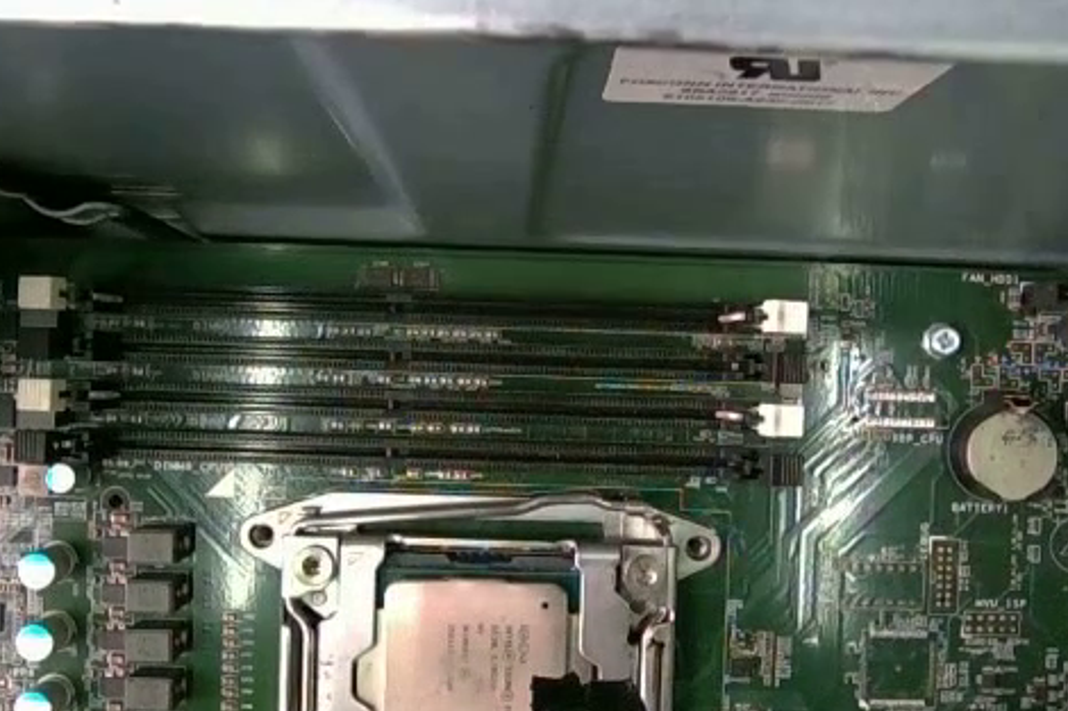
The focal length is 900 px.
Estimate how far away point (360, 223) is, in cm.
18.1
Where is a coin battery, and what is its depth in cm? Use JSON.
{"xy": [1005, 455], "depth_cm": 19.1}
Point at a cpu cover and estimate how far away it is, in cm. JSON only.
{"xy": [294, 657], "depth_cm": 18.8}
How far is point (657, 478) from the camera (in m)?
0.194
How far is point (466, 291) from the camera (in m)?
0.193
